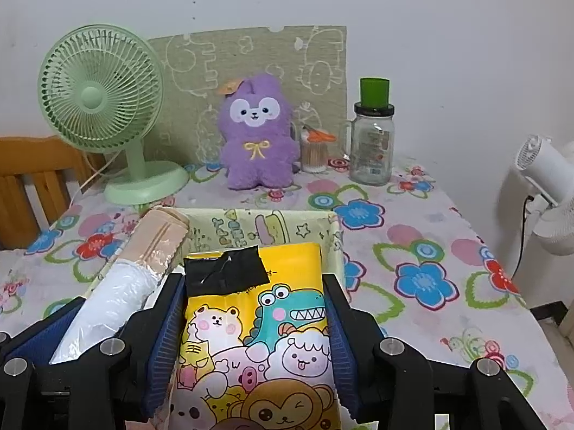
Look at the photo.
If this photo were flipped upside down, would the green desk fan appear above the purple plush toy?
=> no
Looking at this photo, which side of the yellow cartoon tissue pack holds the green desk fan, left or right?
=> left
Would `dist(the yellow cartoon tissue pack) < dist(the green desk fan)` evaluate to true, with dist measured from the camera?
=> yes
Suppose the green desk fan stays put and the purple plush toy is blown toward it. Would the purple plush toy drift to the right in the photo?
=> no
Sweeping a ruler's edge bottom-to-top across the picture, which object does it meet first, the green desk fan or the purple plush toy?
=> the purple plush toy
If the camera's view of one object were obstructed by the other after lining them up, which would be doing the obstructing, the green desk fan or the yellow cartoon tissue pack?
=> the yellow cartoon tissue pack
